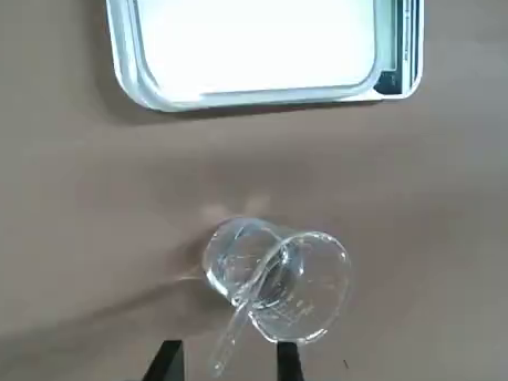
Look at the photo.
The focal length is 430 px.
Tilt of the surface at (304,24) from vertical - 90 degrees
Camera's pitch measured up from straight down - 27 degrees
